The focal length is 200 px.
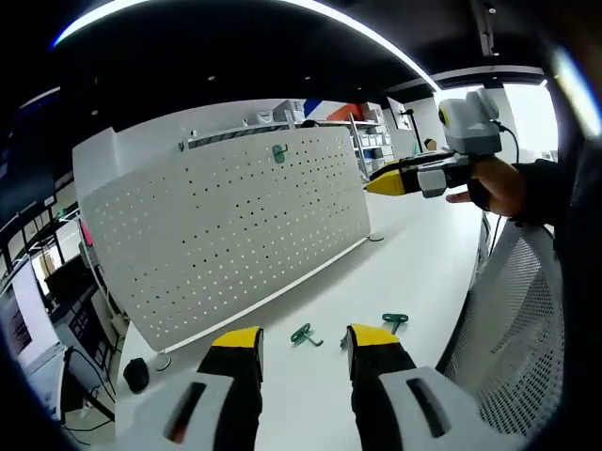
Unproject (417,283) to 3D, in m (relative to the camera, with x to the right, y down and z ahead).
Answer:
(0.232, 0.101, 0.351)

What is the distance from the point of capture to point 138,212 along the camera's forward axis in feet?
0.889

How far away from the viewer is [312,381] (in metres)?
0.220

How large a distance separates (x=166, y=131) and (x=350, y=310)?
3083mm

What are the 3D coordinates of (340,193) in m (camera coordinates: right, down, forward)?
(0.104, -0.115, 0.550)

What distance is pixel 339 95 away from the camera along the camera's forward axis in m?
3.625

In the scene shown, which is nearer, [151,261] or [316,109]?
[151,261]

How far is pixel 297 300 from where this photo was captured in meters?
0.425

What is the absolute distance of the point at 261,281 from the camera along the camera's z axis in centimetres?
43.4

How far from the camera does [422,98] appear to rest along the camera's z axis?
3.765 meters

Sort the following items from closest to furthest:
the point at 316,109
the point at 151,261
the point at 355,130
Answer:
the point at 151,261
the point at 355,130
the point at 316,109

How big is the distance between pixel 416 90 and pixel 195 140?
5366mm

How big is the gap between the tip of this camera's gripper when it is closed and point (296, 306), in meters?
0.298

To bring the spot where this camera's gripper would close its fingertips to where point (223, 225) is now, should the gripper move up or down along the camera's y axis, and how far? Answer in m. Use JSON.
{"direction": "up", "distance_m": 0.068}

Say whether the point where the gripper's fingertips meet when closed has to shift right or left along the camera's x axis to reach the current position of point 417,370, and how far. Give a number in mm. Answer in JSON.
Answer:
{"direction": "right", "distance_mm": 47}

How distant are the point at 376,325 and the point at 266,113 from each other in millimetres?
2996

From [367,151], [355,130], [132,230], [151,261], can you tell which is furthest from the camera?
[367,151]

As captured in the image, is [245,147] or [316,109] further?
[316,109]

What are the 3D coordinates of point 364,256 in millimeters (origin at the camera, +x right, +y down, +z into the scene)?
(168, 64, 530)

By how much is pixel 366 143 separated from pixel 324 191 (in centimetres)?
380.3

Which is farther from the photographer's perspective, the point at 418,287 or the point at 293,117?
the point at 293,117

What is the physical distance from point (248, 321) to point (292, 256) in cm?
18.3

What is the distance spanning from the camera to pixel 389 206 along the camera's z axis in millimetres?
934

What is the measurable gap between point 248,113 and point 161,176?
10.343ft

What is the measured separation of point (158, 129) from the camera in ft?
6.442

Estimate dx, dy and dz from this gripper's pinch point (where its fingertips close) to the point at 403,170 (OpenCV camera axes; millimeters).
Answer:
(116, -122, 75)

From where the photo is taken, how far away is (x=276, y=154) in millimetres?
422
